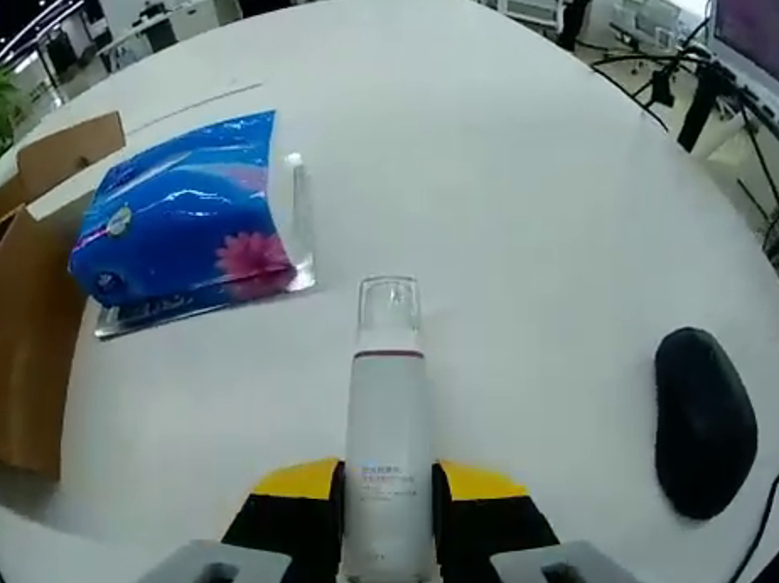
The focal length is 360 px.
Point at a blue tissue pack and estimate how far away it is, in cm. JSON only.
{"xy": [176, 221], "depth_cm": 14.7}
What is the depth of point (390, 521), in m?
0.089
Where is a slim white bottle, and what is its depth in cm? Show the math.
Location: (390, 423)
Endpoints: (348, 431), (432, 431)
Size in the image = 432 - 348 = 84 px
Real size ≈ 2.7 cm
Distance from the camera = focal length · real size / size in the image = 360 · 2.7 / 84 = 11.6 cm
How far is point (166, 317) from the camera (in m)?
0.183
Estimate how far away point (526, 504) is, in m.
0.075
